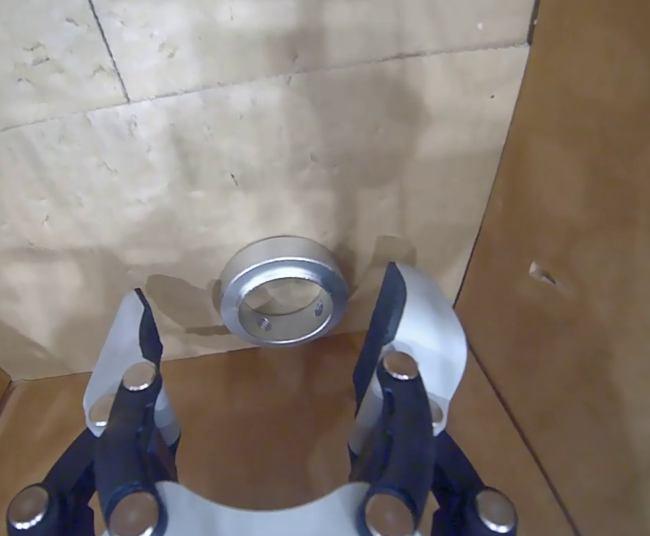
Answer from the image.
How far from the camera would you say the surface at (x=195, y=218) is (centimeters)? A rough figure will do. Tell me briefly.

The depth is 11 centimeters.

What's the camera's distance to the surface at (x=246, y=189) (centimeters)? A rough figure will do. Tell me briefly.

It's 11 centimeters away.

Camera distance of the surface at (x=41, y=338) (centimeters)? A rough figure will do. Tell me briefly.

Its depth is about 14 centimeters.

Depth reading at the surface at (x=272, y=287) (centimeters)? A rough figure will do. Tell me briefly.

14 centimeters from the camera.

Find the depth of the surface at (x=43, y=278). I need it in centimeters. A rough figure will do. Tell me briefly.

Its depth is about 12 centimeters.

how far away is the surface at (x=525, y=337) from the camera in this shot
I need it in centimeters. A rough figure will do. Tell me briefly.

Depth: 13 centimeters.

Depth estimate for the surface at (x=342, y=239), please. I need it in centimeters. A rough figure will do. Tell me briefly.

Its depth is about 13 centimeters.

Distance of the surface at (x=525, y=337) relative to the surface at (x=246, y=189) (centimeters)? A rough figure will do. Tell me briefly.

That's roughly 11 centimeters.

